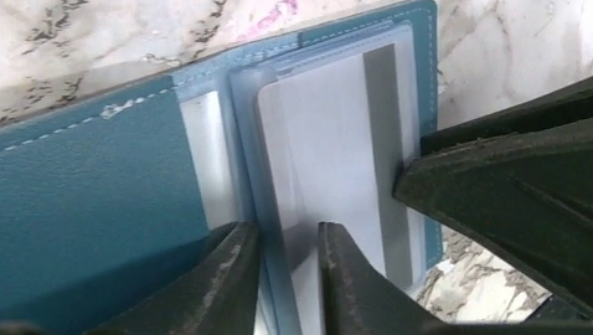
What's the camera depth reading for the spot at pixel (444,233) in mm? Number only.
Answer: 221
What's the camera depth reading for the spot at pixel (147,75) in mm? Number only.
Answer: 127
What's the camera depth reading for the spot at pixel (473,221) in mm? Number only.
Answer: 162
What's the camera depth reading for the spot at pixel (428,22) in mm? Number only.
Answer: 178
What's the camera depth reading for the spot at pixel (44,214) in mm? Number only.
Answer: 114
